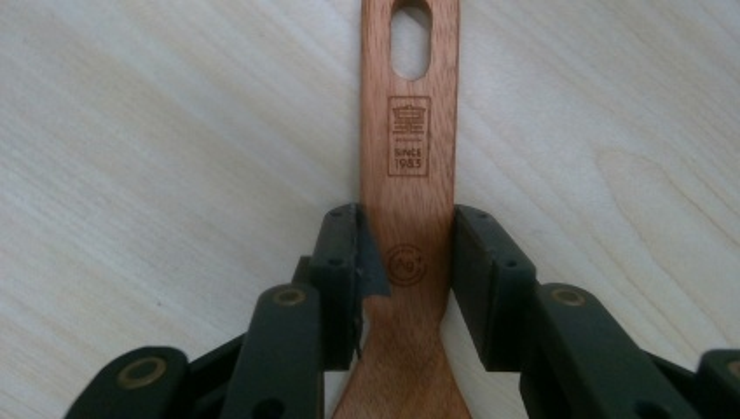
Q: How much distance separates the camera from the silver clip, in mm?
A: This photo doesn't show any silver clip.
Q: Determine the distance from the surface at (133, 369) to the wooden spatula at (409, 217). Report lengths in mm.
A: 60mm
